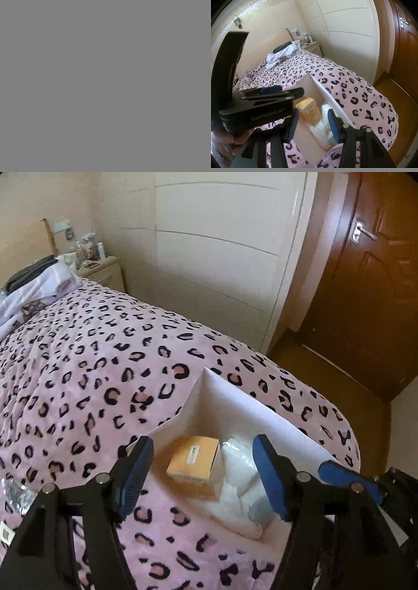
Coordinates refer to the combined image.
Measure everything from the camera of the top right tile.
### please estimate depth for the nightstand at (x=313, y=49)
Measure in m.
1.517 m.

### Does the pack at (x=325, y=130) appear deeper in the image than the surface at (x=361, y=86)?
No.

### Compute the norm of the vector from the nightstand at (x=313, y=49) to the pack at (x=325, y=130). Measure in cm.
160.4 cm.

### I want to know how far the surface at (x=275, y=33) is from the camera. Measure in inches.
50.5 in.

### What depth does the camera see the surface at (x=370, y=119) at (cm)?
22.6 cm.

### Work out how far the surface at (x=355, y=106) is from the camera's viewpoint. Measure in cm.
28.1 cm.

